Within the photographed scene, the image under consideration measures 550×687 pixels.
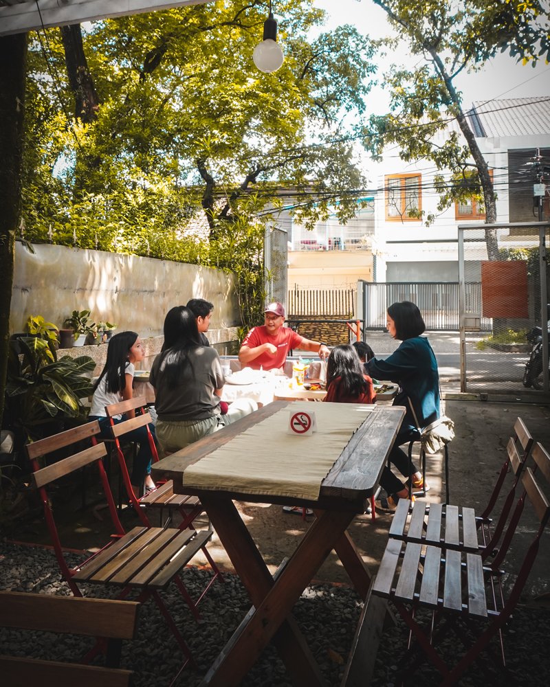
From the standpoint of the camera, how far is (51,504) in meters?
4.08

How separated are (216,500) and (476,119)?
22340mm

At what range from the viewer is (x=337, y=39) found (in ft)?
42.6

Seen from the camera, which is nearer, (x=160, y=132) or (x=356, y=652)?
(x=356, y=652)

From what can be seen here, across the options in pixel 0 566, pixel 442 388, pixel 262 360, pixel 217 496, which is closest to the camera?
pixel 217 496

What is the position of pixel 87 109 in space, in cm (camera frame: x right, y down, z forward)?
(-350, -437, 976)

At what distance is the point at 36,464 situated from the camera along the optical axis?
235cm

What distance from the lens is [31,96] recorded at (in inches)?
363

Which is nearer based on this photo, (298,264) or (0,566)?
(0,566)

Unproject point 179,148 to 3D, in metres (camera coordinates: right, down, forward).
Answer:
(-2.05, -4.16, 11.14)

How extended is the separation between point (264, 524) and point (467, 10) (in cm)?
1274

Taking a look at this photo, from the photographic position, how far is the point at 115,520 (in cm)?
277

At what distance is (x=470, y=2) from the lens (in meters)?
11.5

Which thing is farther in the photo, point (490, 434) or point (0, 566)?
point (490, 434)

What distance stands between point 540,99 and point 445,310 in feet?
26.6

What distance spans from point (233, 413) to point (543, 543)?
2344 mm

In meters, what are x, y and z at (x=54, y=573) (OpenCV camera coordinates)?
(-1.27, 1.33, 3.02)

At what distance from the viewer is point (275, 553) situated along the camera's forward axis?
10.8ft

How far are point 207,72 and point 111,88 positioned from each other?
6.89 feet

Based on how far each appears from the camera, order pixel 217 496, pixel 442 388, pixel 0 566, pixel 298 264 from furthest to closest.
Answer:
pixel 298 264
pixel 442 388
pixel 0 566
pixel 217 496

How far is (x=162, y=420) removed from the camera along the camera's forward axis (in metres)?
3.49

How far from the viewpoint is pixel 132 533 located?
255 cm

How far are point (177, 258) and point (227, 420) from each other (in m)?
4.41
